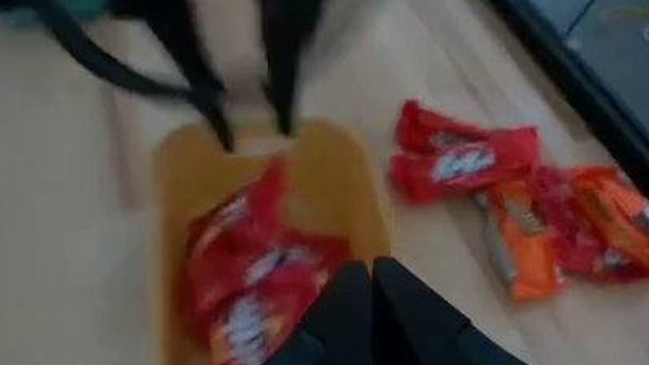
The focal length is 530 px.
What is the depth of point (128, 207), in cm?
29.2
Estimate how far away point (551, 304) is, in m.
0.282
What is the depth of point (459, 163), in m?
0.304
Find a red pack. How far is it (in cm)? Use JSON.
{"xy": [470, 165], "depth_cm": 30.2}
